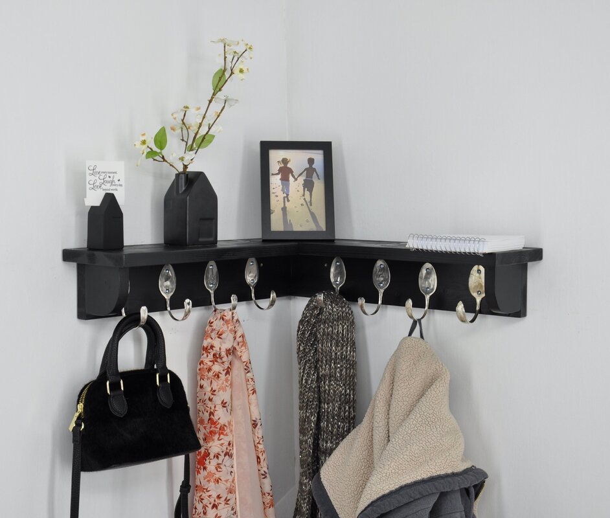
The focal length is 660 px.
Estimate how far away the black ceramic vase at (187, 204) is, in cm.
120.1
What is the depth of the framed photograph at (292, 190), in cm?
136.2
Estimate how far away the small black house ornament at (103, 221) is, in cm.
109.3
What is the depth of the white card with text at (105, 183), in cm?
111.5
